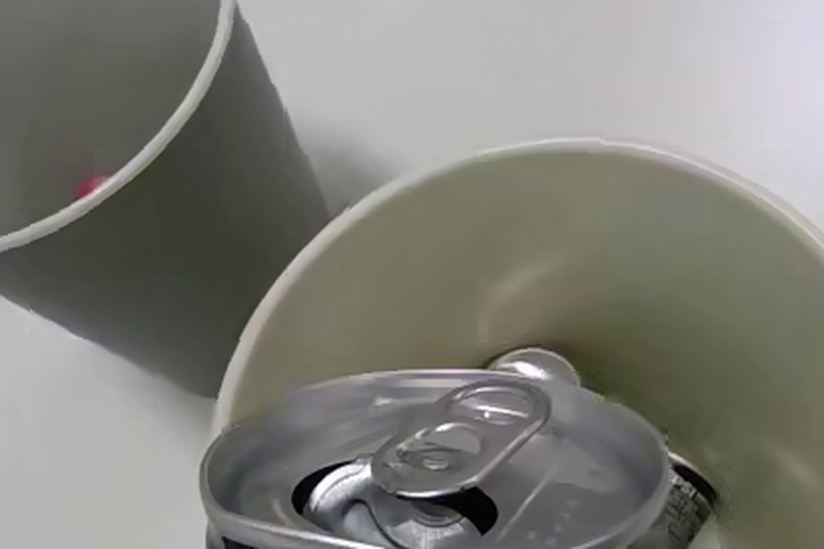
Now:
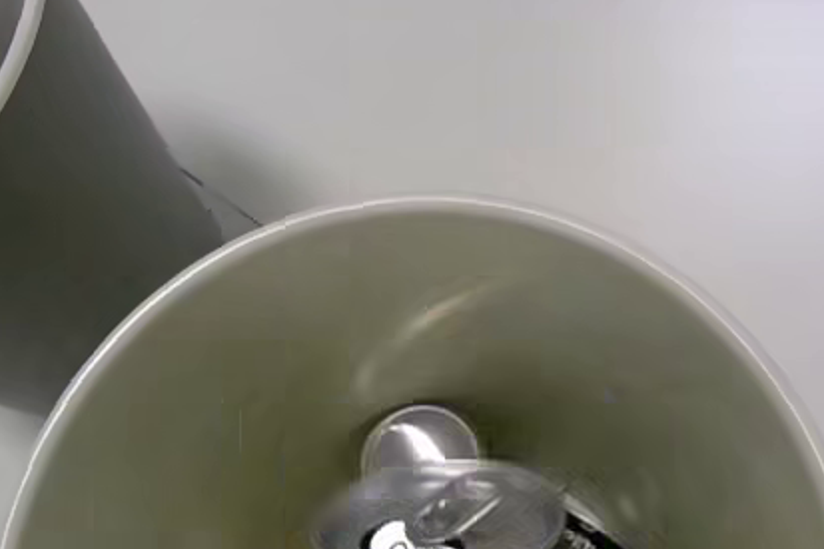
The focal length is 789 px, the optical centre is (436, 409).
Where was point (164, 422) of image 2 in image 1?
[332, 337]
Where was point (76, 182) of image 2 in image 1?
[247, 164]
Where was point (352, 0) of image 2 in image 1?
[448, 30]
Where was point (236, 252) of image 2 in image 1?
[396, 193]
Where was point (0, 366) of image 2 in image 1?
[173, 324]
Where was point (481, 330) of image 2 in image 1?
[585, 268]
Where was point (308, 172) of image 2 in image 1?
[413, 177]
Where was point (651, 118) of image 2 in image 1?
[721, 117]
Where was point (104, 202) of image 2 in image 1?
[264, 183]
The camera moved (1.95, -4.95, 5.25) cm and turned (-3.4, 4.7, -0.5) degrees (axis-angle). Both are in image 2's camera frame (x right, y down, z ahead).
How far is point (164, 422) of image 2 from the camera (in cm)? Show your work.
Same point in image 1: (332, 337)
Lens distortion: small
Without the rotation = (332, 337) rotated by (3.4, -4.7, 0.5) degrees = (265, 287)
Parallax in y = 287 − 422 = -135 px
Pixels from centre = 287 − 409 = -122 px
Depth = (focal length × move down − pixels from centre × move ahead) / parallax = (789 × (-4.95) − (-122) × 5.25) / (-135) = (-3905.55 − (-640.5)) / (-135) = -3265.05 / (-135) = 24.2 cm
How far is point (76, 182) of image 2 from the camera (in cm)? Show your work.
Same point in image 1: (247, 164)
Lens distortion: small
Without the rotation = (247, 164) rotated by (3.4, -4.7, 0.5) degrees = (175, 103)
Parallax in x = 175 − 76 = 99 px
Pixels from centre = 175 − 436 = -261 px
Depth = (focal length × move right − pixels from centre × move ahead) / parallax = (789 × 1.95 − (-261) × 5.25) / 99 = (1538.55 − (-1370.25)) / 99 = 2908.8 / 99 = 29.4 cm
